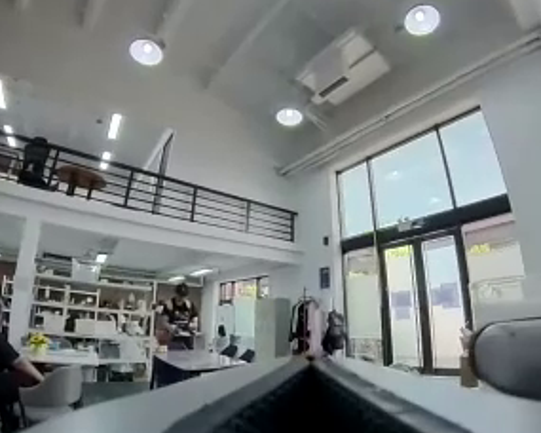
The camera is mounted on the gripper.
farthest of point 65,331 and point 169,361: point 65,331
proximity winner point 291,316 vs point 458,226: point 458,226
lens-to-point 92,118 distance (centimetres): 547
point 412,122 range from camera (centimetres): 461
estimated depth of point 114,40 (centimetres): 444
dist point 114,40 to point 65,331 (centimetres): 476
